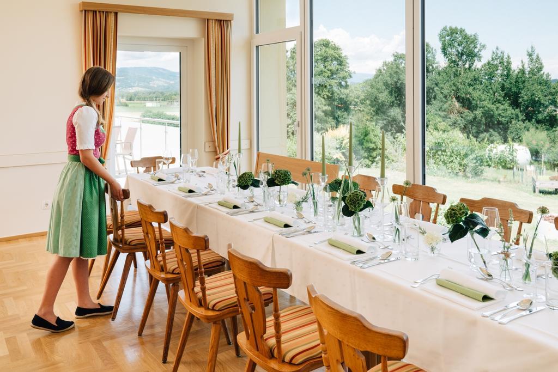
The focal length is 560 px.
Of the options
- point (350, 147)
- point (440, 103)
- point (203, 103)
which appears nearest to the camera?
point (350, 147)

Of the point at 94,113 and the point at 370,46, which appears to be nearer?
the point at 94,113

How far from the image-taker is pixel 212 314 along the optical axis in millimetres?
2658

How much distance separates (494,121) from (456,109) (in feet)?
1.16

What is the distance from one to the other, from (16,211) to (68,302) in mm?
2224

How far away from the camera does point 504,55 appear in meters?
4.30

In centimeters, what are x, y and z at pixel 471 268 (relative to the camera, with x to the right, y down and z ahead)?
(76, 33, 221)

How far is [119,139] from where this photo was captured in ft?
21.4

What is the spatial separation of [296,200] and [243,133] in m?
4.15

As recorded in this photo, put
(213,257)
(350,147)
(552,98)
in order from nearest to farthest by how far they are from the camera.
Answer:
(350,147) → (213,257) → (552,98)

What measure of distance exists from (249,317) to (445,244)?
996 mm

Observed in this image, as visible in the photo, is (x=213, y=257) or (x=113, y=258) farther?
(x=113, y=258)

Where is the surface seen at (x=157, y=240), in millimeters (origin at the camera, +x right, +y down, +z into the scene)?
(-784, 351, 3586)

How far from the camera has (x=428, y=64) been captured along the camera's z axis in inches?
190

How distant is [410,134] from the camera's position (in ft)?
16.3

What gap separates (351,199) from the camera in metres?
2.56

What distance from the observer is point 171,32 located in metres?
6.51

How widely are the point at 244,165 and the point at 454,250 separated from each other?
16.5ft

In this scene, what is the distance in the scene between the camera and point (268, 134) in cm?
706

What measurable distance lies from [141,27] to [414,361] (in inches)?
210

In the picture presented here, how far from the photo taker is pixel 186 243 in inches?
102

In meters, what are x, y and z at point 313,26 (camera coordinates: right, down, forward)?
(0.38, -1.76, 6.16)

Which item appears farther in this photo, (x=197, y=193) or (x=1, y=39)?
(x=1, y=39)
